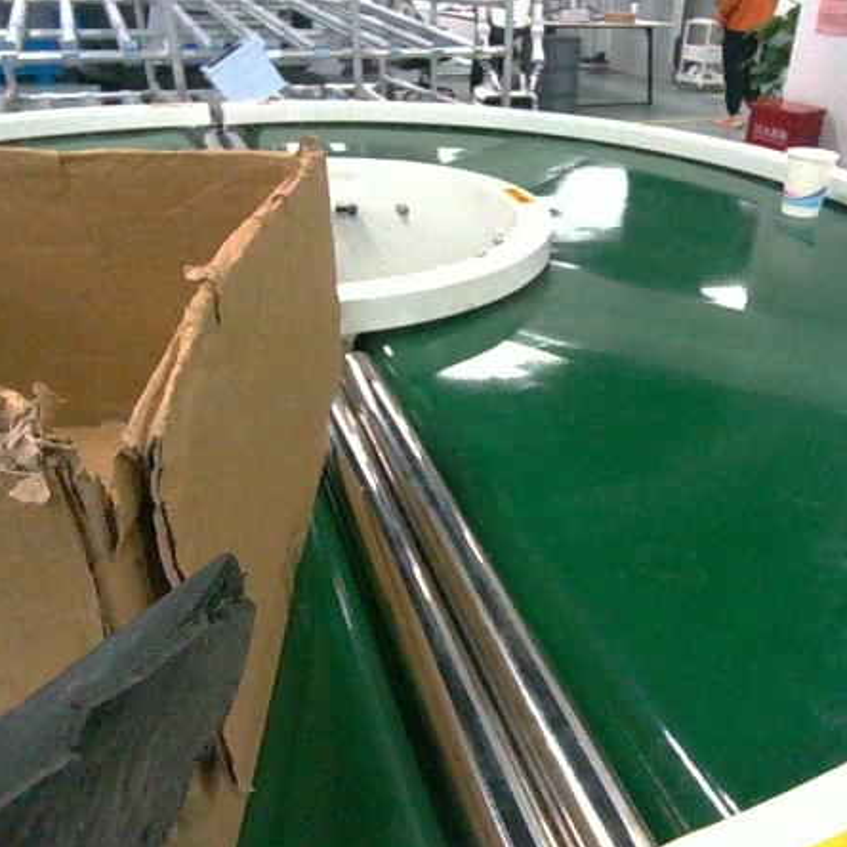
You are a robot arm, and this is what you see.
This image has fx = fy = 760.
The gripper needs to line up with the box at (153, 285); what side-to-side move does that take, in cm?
Left 22.7 cm.
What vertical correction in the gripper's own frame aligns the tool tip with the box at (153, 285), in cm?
Down 9.7 cm.
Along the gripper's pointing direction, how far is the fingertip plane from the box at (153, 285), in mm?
364 mm.
